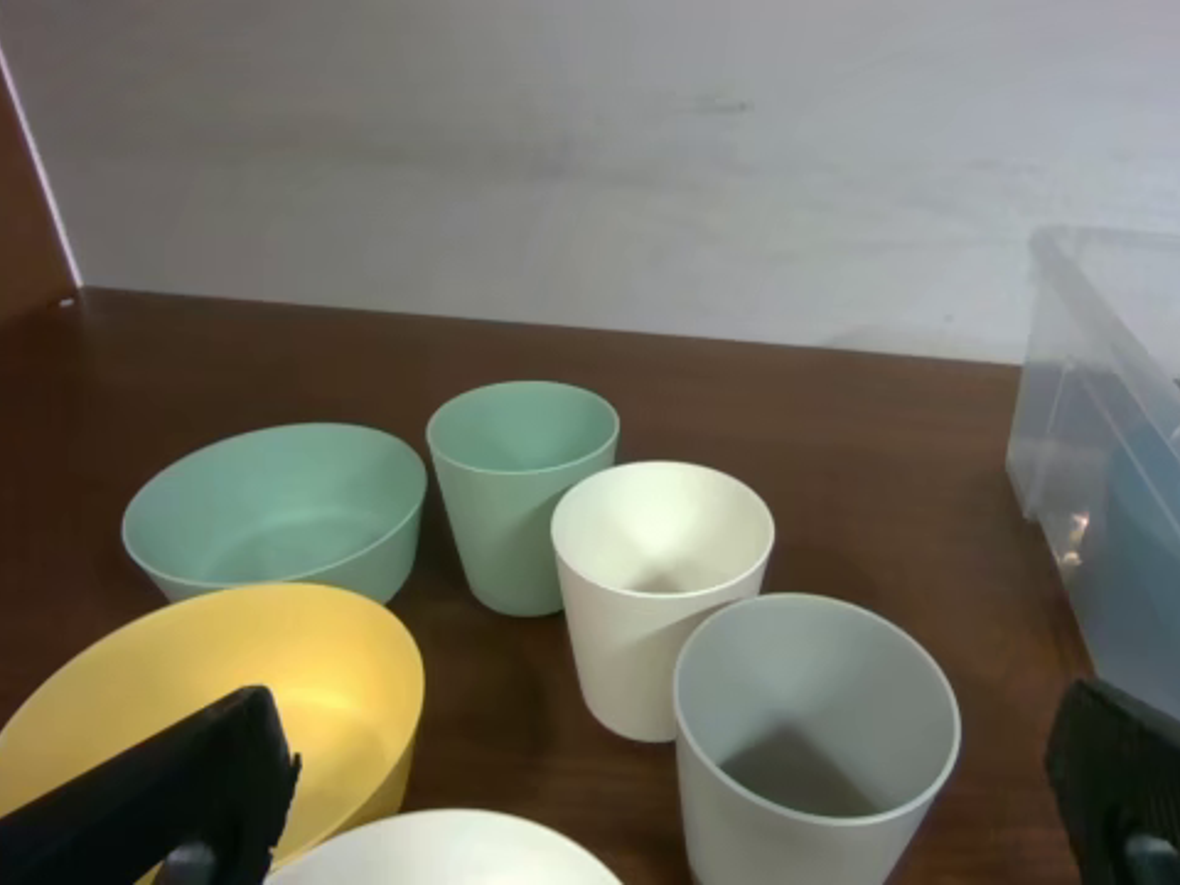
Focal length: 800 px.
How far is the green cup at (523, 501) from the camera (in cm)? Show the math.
True size ≈ 10.4 cm
Edge pixels: (523, 382), (523, 615)
Size in pixels = 615 − 382 = 233 px
Distance = focal length × true size ÷ size in pixels = 800 × 10.4 ÷ 233 = 35.7 cm
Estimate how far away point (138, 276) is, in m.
0.656
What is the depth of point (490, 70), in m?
0.548
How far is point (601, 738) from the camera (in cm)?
29.9
